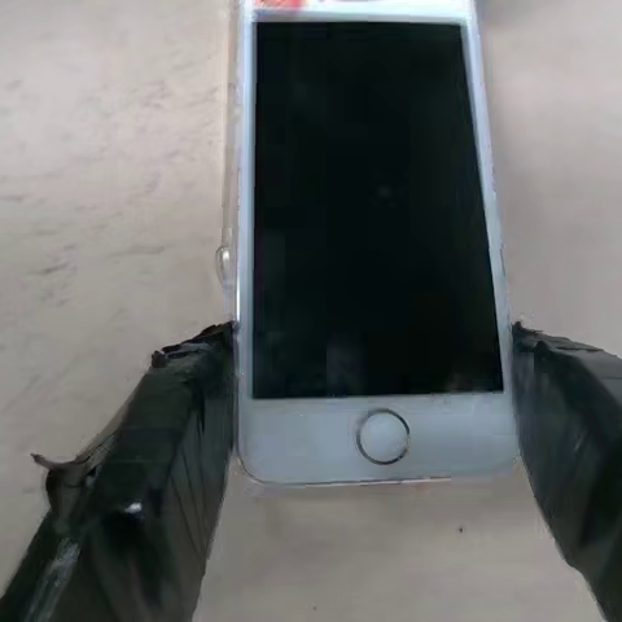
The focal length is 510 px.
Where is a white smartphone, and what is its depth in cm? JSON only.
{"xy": [373, 318], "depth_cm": 10.2}
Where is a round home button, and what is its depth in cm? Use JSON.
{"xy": [382, 439], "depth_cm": 9.7}
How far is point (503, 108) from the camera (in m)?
0.133
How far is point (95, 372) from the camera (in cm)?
11.4
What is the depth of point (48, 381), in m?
0.113
